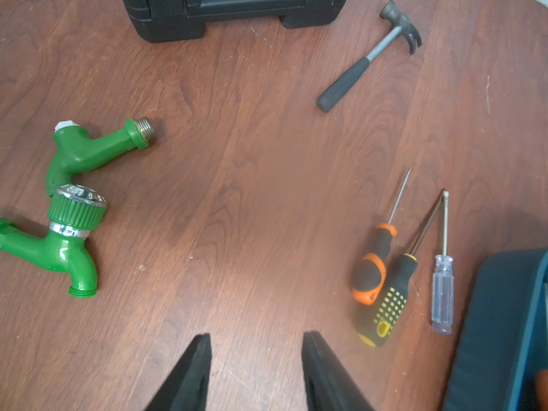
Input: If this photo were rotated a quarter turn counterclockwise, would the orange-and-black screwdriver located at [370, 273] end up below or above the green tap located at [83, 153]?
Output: Above.
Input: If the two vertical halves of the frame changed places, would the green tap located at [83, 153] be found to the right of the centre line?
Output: Yes.
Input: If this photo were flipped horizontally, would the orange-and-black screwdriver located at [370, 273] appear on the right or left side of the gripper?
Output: Left.
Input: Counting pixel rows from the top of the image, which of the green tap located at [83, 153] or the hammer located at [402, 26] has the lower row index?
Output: The hammer.
